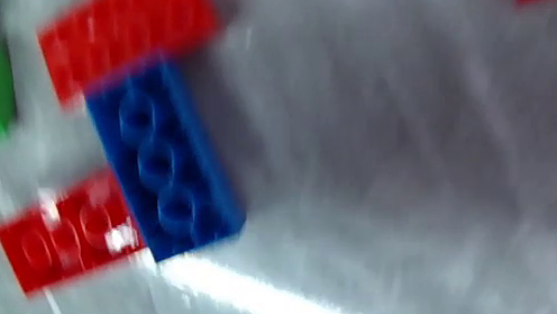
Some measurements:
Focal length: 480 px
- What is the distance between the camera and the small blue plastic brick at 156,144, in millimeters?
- The small blue plastic brick at 156,144 sits about 149 mm away.
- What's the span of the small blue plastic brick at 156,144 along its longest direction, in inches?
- Estimated 2.4 in.
